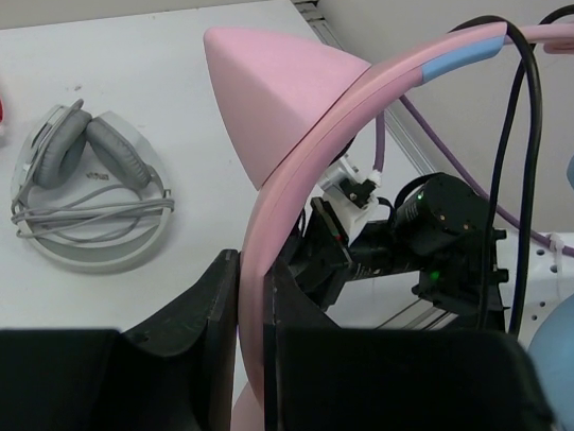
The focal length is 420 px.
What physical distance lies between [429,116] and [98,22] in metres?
0.659

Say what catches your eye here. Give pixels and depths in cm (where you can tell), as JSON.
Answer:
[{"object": "pink band", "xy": [354, 95]}, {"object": "pink cat ear", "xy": [279, 84], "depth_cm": 11.5}]

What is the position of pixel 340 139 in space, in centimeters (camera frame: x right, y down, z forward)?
(1.4, -2.0, 11.3)

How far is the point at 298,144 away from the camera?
0.115 m

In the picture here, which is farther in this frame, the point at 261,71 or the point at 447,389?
the point at 261,71

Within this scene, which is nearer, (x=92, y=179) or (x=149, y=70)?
(x=92, y=179)

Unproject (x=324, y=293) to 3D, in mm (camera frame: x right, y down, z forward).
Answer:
(32, 67, 359)

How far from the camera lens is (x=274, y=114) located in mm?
116

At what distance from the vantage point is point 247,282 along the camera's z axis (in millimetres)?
122

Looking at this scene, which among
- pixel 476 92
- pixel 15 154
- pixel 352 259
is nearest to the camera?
pixel 352 259

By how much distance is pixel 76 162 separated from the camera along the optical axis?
573 mm

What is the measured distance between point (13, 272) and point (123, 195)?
0.557 feet

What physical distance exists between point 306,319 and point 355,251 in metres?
0.296

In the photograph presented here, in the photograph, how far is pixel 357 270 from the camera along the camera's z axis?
381mm

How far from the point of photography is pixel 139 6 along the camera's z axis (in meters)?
0.749

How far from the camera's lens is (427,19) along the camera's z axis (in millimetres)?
802

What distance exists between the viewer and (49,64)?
0.647 meters

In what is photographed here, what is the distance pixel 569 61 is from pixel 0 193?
838 millimetres
